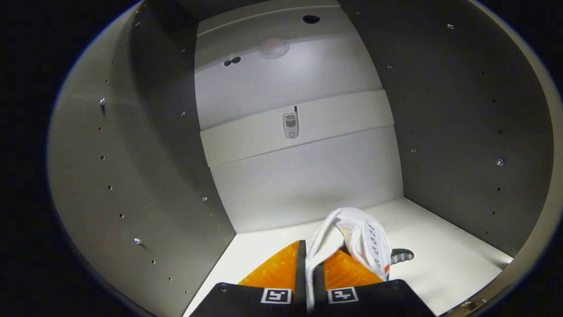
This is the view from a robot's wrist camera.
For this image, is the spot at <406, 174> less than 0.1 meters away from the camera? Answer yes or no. No
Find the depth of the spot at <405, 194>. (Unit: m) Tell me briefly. 0.267 meters.
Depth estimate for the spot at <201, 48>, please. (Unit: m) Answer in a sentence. The spot at <201, 48> sits about 0.308 meters away.
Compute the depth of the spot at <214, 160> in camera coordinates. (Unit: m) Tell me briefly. 0.320 meters, roughly.
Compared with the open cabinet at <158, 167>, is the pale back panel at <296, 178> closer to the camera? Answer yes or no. No
